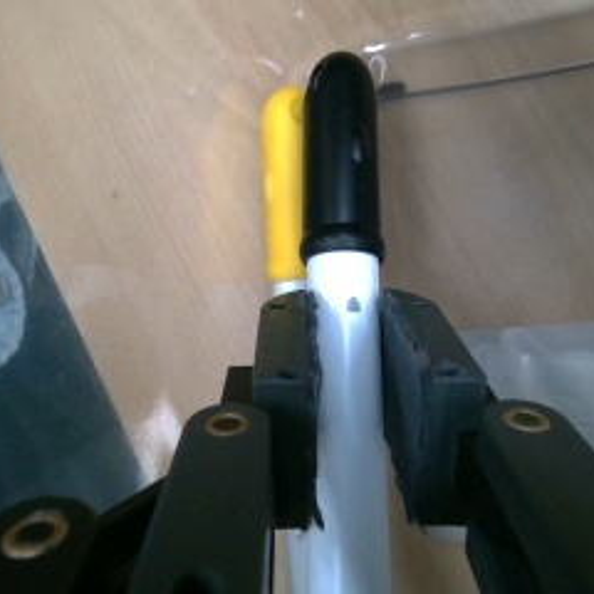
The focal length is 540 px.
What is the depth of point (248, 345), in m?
0.149
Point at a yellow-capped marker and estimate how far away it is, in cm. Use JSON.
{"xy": [280, 186], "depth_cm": 13.1}
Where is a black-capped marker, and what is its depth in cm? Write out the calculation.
Pixel: (342, 137)
Endpoints: (305, 157), (377, 157)
Apparent size = 377 - 305 = 72 px
Actual size ~ 1.4 cm
Distance = focal length * actual size / apparent size = 540 * 1.4 / 72 = 10.5 cm
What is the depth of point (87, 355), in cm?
16.6
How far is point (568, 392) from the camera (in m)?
0.125
